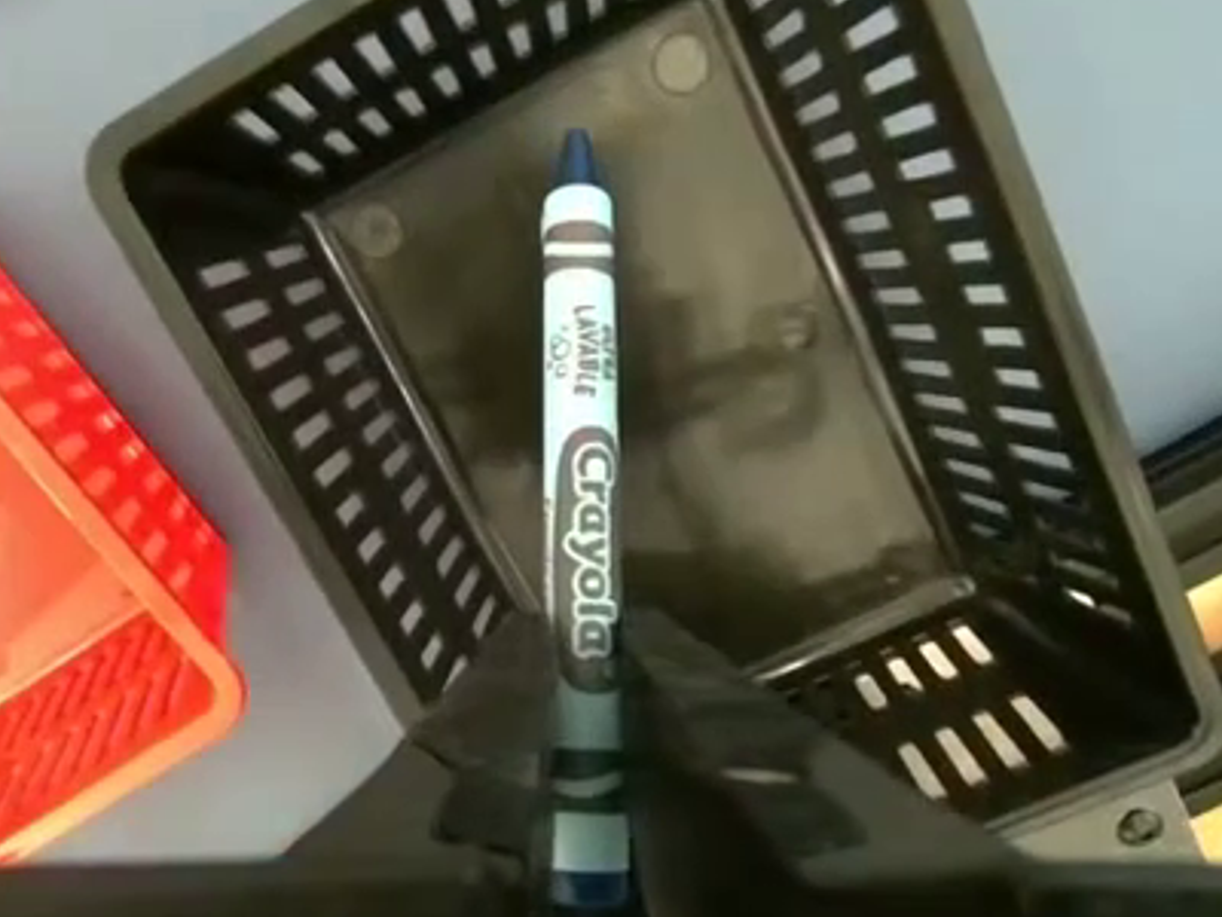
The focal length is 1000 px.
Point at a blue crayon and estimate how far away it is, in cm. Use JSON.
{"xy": [578, 227], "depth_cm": 11.7}
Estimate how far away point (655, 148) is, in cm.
17.8
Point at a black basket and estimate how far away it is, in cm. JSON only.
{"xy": [893, 536], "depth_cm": 19.8}
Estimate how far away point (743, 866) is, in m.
0.068
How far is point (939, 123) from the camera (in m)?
0.133
